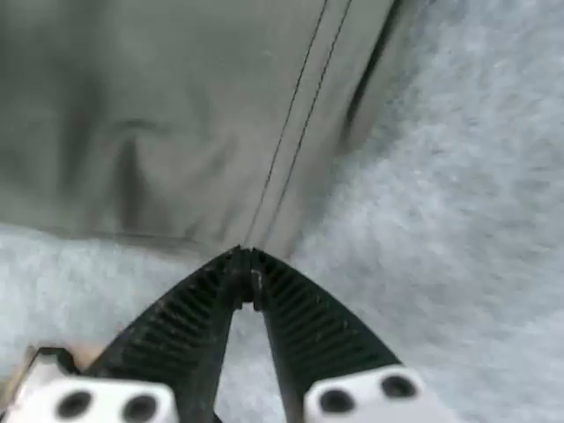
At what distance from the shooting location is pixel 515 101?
145mm

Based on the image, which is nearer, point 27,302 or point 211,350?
point 211,350

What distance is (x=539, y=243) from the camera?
16.8 cm

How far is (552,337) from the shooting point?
0.617ft

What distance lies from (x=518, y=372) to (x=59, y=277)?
22.9cm

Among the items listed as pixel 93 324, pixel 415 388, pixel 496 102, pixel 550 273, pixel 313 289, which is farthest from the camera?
pixel 93 324

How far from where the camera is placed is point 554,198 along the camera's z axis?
0.160 metres

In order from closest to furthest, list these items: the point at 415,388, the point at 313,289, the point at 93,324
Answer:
the point at 415,388, the point at 313,289, the point at 93,324

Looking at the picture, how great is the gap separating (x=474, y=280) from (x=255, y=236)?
0.099 metres

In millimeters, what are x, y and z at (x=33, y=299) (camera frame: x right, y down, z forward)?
(-121, 46, 199)

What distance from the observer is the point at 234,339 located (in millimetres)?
200

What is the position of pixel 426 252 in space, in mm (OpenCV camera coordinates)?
(65, 20, 173)

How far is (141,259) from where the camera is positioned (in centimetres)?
18.4

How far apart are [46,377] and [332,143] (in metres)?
0.188

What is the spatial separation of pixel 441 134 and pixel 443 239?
0.046 metres

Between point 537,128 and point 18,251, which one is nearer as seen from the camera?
point 537,128

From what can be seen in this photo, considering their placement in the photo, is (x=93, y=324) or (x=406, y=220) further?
(x=93, y=324)

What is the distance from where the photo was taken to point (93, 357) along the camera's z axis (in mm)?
216

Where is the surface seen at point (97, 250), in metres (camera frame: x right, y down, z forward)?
(-0.082, 0.020, 0.183)

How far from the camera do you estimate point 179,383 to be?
0.264 ft

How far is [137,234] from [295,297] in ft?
0.336

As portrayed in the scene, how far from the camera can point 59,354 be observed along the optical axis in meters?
0.213
